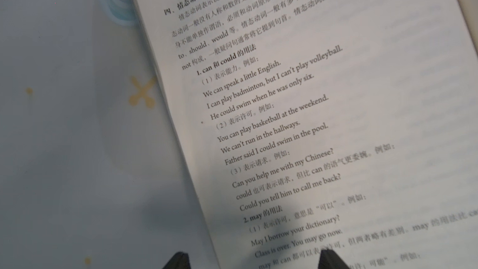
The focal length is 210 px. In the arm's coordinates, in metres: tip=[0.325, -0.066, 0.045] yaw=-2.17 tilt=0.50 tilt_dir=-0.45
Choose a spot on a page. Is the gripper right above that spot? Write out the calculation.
Page: at (342, 139)
Where the gripper would land: (260, 221)
Gap right in the picture ~ 0.048 m
Gap up in the picture ~ 0.047 m
Picture right, in the arm's axes = (cos(yaw), sin(yaw)) = (cos(-2.17), sin(-2.17)) = (-0.564, -0.826)
Picture up, in the arm's axes = (-sin(yaw), cos(yaw)) = (0.826, -0.564)
Move = gap right * picture right + gap up * picture up = 0.048 * (-0.564, -0.826) + 0.047 * (0.826, -0.564) = (0.012, -0.066) m
New position = tip + move = (0.325, -0.066) + (0.012, -0.066) = (0.337, -0.132) m
Length of the move = sqrt(0.012**2 + (-0.066)**2) = 0.067 m
Lined up (within 0.02 m)? 0.067 >= 0.02, so no
